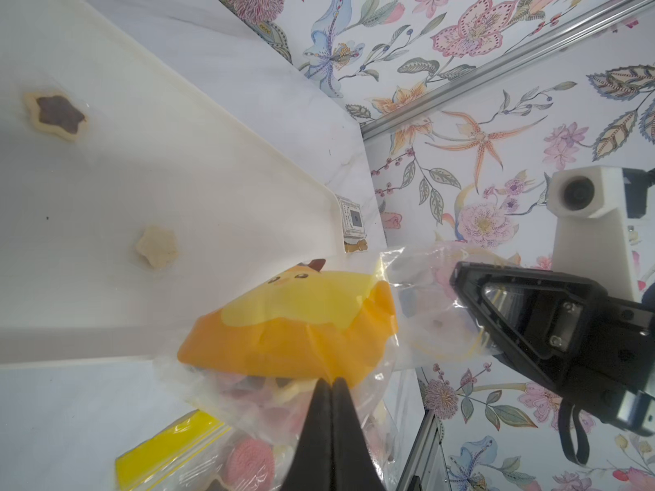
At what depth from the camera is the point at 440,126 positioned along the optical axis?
713 mm

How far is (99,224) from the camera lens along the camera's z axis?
0.188 m

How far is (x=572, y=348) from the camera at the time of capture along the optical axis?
158 mm

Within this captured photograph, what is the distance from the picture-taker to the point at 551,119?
59.3cm

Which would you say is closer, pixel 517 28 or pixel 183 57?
pixel 183 57

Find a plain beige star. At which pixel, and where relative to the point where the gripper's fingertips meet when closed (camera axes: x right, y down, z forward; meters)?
(156, 246), offset (-0.134, -0.048, 0.119)

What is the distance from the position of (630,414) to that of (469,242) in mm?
585

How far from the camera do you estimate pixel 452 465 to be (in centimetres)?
69.8

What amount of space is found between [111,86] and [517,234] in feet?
2.423

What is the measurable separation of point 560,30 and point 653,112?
0.236 meters

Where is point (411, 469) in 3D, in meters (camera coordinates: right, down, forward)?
(0.162, 0.401, 0.532)

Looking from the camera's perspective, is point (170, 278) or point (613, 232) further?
point (170, 278)

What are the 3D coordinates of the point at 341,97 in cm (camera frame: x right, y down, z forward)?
(3.4, -32.8, 64.5)

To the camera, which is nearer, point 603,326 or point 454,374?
point 603,326

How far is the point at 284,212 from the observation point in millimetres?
354

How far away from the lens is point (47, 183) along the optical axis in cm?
17.0

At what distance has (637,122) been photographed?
523mm

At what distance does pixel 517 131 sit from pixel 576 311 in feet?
2.035

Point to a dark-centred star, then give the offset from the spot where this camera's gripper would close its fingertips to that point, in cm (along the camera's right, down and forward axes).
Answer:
(57, 113), offset (-17.8, -12.9, 8.4)
